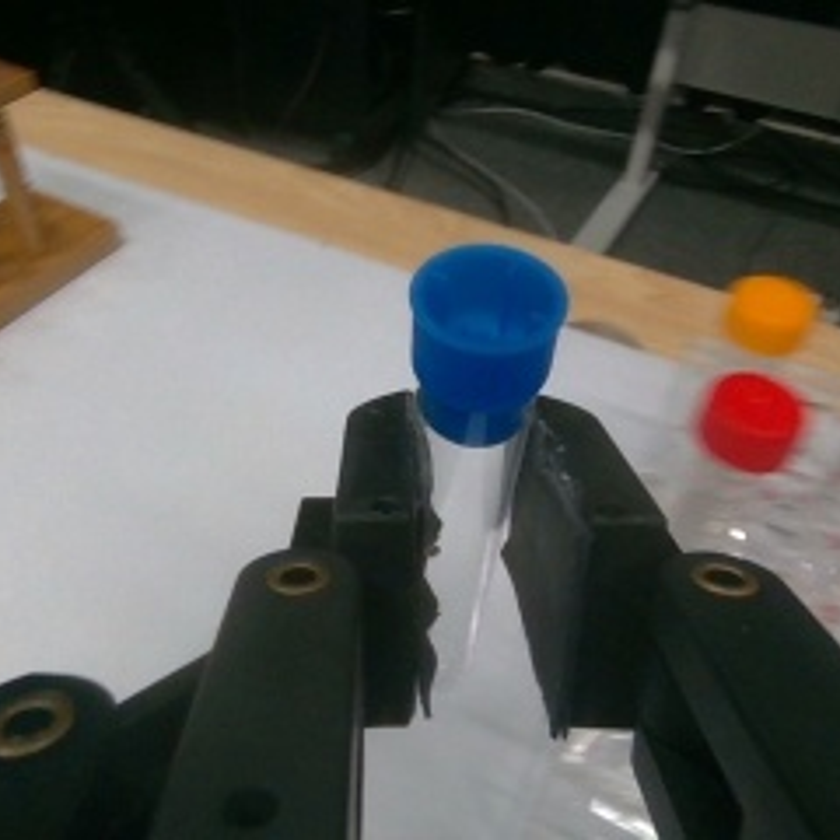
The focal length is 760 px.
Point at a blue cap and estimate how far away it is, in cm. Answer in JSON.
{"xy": [488, 288], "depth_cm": 6.7}
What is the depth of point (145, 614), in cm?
25.7
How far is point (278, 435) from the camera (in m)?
0.315
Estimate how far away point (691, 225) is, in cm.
159.4
